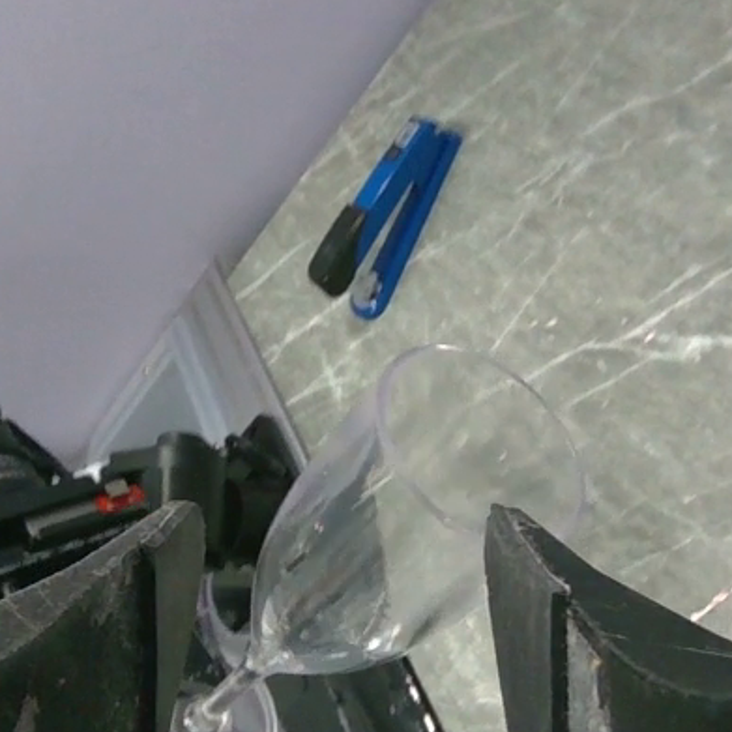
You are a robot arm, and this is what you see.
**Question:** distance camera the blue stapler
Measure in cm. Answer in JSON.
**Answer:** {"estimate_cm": 58.7}

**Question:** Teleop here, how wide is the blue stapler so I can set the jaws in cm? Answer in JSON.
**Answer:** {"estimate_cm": 5.5}

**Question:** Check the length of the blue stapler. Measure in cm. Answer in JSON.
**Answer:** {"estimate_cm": 13.9}

